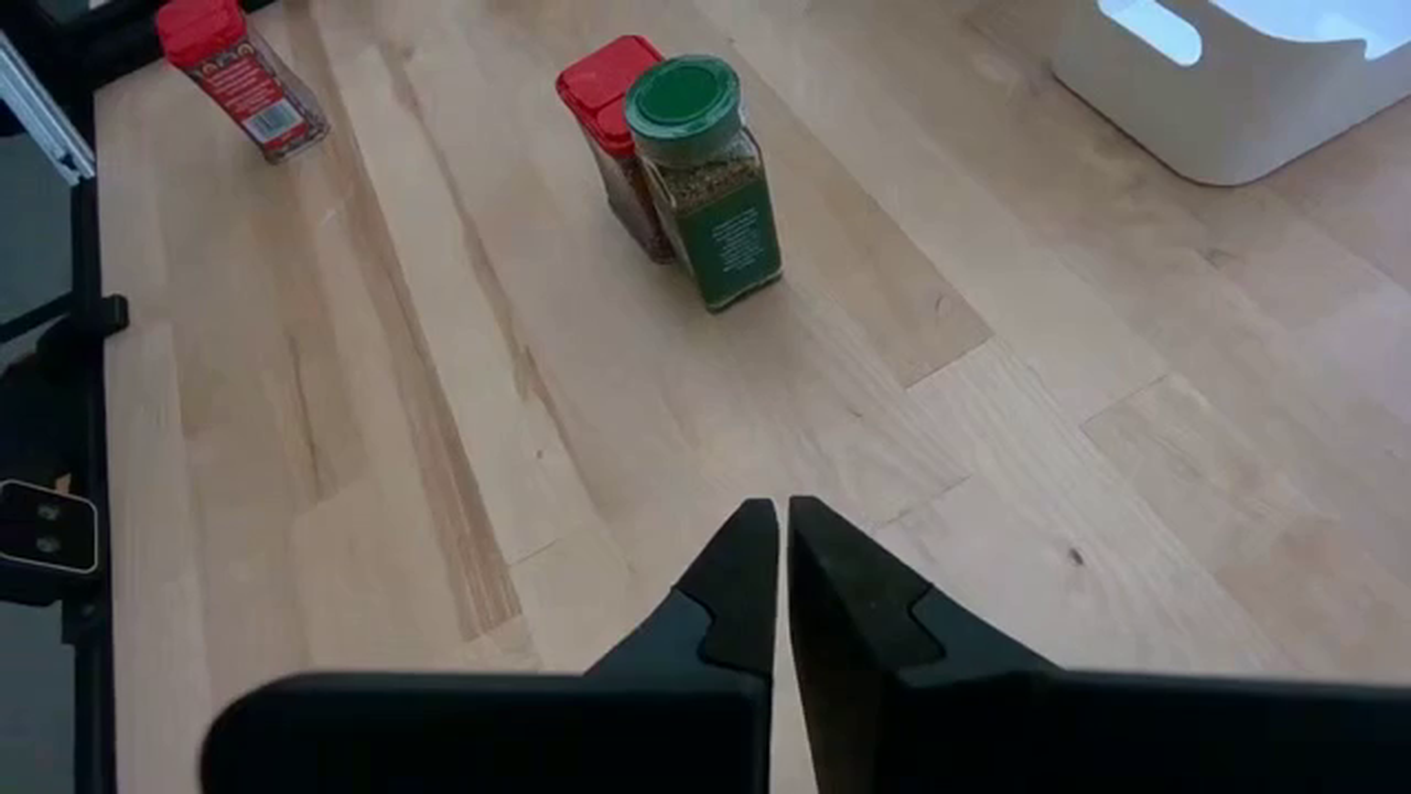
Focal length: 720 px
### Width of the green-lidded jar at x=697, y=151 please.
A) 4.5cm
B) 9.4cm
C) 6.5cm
A

